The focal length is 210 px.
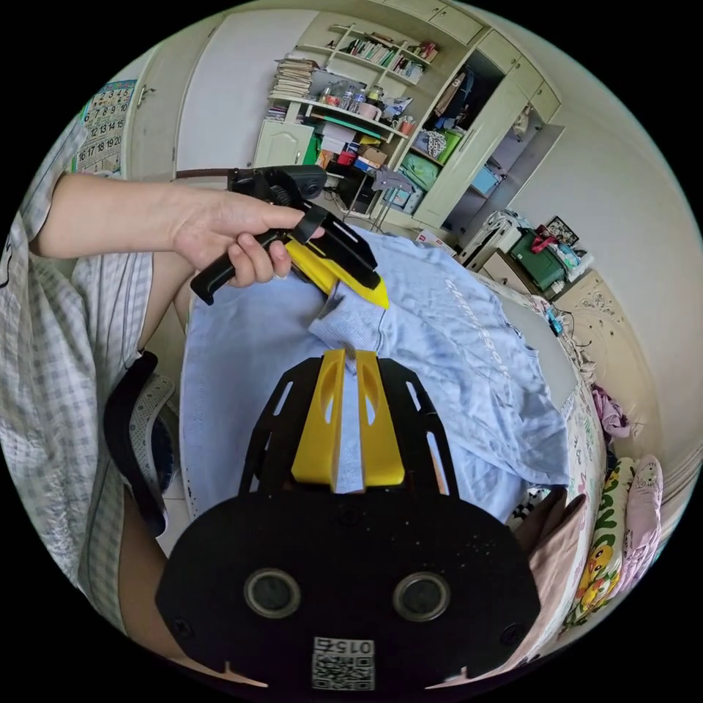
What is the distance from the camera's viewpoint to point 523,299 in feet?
3.557

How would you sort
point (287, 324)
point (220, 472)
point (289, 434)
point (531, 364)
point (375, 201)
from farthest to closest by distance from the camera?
point (375, 201) > point (531, 364) > point (287, 324) > point (220, 472) > point (289, 434)

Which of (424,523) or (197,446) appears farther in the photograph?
(197,446)

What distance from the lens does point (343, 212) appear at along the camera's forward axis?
2.040m

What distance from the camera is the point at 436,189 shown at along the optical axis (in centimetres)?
198.3

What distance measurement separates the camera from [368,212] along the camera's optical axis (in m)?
2.146

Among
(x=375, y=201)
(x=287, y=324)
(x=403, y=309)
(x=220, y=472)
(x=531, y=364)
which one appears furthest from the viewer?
(x=375, y=201)

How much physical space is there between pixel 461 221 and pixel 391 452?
3.859 m

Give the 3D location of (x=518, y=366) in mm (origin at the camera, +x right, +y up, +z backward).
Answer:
(475, -27, -467)

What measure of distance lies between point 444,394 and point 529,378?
40.6 cm

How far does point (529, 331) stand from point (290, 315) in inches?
39.15

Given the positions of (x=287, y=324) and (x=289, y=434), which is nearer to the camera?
(x=289, y=434)

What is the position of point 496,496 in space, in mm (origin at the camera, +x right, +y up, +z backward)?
(225, -214, -226)

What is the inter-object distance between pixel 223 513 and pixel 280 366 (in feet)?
0.623

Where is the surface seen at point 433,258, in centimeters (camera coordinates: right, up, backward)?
(27.2, 31.9, -59.7)

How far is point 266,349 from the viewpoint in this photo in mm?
228

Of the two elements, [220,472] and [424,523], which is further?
[220,472]

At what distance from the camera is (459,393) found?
30.3cm

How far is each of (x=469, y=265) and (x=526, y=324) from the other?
5.877ft

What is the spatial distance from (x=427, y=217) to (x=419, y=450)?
3.193 m

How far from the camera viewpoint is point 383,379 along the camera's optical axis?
0.097 meters

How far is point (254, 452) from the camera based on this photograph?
0.216 feet

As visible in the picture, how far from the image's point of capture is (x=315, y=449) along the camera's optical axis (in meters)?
0.067
